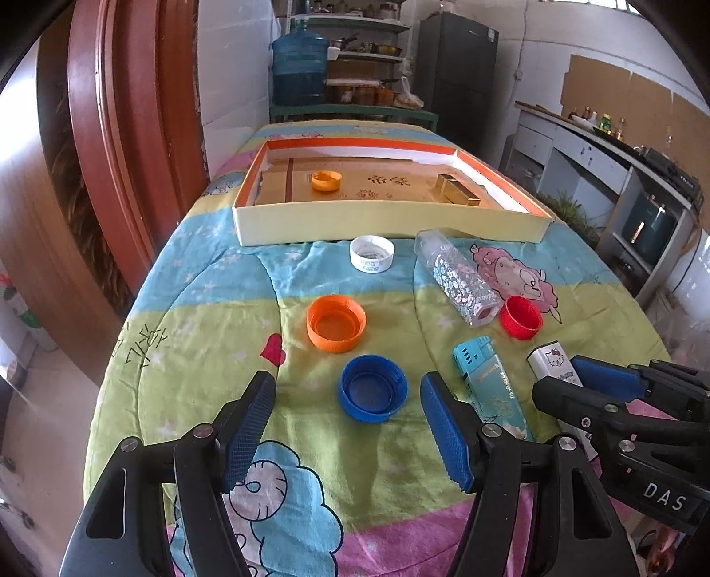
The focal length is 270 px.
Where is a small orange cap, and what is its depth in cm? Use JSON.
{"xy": [326, 181], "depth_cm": 24.6}
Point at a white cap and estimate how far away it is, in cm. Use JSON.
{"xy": [372, 253], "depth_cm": 19.4}
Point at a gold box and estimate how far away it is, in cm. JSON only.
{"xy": [457, 188], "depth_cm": 26.1}
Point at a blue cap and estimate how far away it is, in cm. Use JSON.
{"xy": [372, 393], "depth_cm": 12.2}
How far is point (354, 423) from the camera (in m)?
0.112
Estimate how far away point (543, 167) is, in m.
1.138
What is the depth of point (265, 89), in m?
0.779
